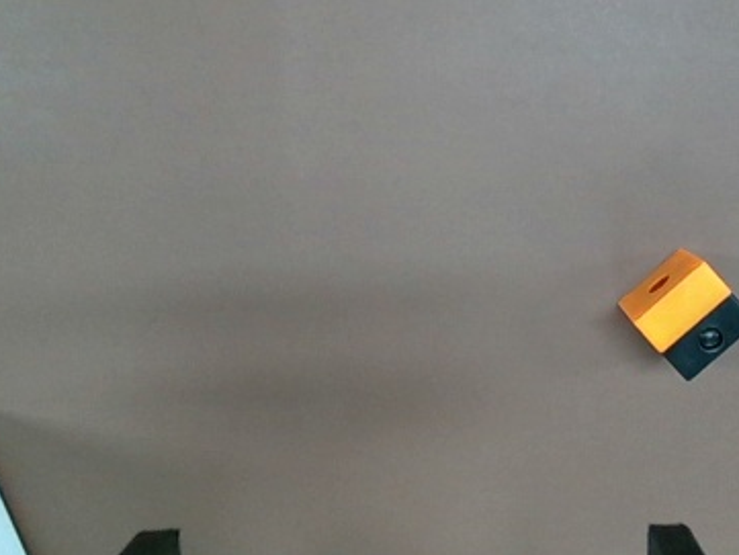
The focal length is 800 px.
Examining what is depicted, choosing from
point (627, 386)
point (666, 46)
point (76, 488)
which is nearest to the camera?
point (666, 46)

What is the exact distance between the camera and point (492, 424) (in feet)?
2.249

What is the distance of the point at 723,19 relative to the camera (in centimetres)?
59.8

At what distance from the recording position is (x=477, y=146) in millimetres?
645

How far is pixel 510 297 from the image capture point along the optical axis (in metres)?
0.664

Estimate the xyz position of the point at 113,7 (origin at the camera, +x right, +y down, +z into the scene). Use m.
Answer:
(-0.208, -0.222, 0.668)

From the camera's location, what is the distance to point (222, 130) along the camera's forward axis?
0.673 metres

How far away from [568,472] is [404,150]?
312 mm

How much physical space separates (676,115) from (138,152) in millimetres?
448

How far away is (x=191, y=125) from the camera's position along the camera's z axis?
677 millimetres

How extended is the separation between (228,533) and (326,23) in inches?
17.90

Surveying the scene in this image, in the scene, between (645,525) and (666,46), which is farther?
(645,525)

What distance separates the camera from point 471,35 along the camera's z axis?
63.0 cm

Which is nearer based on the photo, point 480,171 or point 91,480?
point 480,171

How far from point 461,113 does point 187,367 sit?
12.70 inches

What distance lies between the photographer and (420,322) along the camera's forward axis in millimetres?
678

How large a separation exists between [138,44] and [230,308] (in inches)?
9.11

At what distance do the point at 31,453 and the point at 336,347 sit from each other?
29.4cm

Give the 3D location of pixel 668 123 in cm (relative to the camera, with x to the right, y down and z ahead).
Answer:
(24.4, -12.5, 61.9)

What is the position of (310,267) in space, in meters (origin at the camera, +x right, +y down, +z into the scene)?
(-0.049, -0.009, 0.684)

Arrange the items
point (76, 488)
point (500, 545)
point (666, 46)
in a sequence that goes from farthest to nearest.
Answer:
1. point (76, 488)
2. point (500, 545)
3. point (666, 46)

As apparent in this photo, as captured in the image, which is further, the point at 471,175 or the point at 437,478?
the point at 437,478

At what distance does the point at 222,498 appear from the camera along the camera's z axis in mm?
733
